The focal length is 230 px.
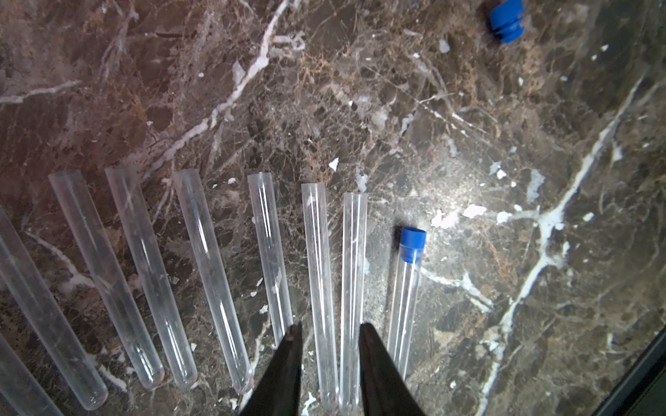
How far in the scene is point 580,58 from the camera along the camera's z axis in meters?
0.148

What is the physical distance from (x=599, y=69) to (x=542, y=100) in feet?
0.127

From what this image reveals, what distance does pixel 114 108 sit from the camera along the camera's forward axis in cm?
15.5

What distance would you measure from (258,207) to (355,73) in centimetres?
10.5

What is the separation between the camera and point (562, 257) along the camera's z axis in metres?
0.160

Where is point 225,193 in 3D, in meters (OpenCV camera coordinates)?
(-0.070, -0.006, 0.160)

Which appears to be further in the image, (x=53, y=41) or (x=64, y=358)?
(x=64, y=358)

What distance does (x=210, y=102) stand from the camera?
154mm

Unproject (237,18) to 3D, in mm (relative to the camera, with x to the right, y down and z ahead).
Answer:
(-57, -110, 149)

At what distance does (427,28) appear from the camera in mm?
147

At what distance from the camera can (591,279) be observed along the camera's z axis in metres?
0.161

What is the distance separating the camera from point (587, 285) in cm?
16.2

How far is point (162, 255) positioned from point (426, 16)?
0.759 ft

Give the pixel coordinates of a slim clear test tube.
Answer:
(403, 305)

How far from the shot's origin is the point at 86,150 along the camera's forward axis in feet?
0.519

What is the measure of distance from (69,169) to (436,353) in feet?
0.934
